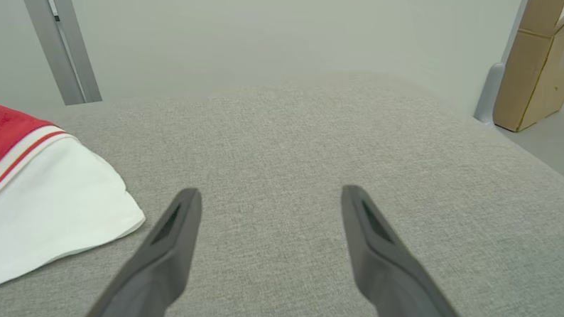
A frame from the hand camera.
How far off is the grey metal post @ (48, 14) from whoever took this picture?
The z-distance from the camera to the grey metal post @ (48, 14) is 60.9 cm.
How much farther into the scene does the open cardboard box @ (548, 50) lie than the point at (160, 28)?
How much farther the open cardboard box @ (548, 50) is than the point at (160, 28) from the camera: 30.9 cm.
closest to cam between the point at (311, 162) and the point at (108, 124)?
Of the point at (311, 162) and the point at (108, 124), nearest the camera position is the point at (311, 162).
